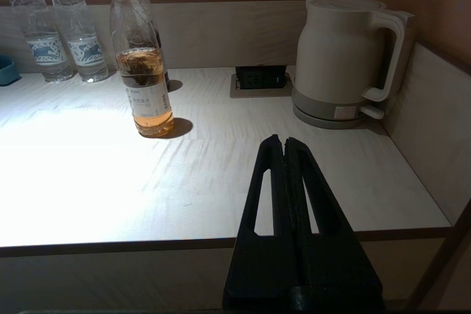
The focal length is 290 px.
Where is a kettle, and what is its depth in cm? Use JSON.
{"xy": [340, 43], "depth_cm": 42.3}
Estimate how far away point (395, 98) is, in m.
0.449
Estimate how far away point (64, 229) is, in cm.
33.5
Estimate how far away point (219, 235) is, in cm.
33.0
